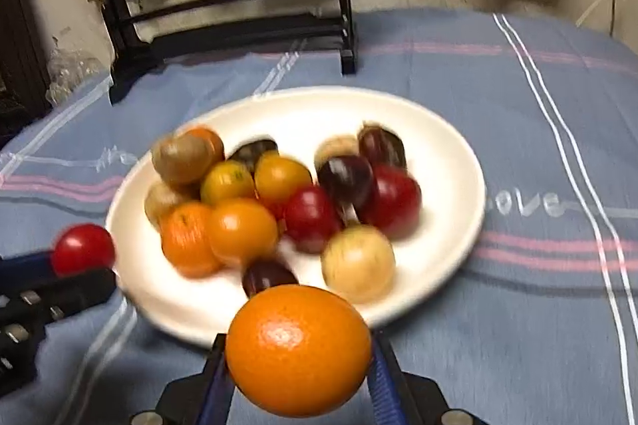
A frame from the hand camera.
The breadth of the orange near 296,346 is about 3.7 centimeters.
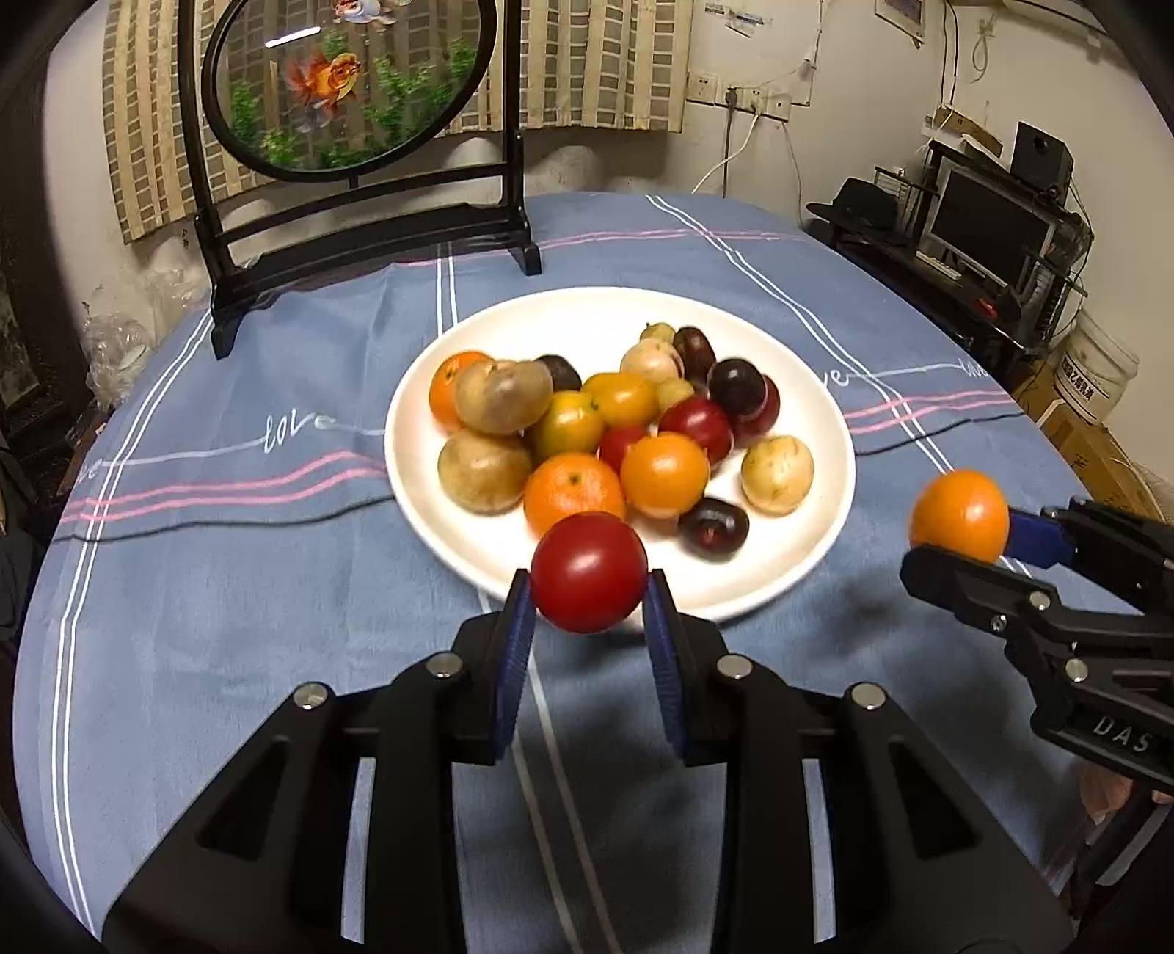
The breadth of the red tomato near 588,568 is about 3.0 centimeters.
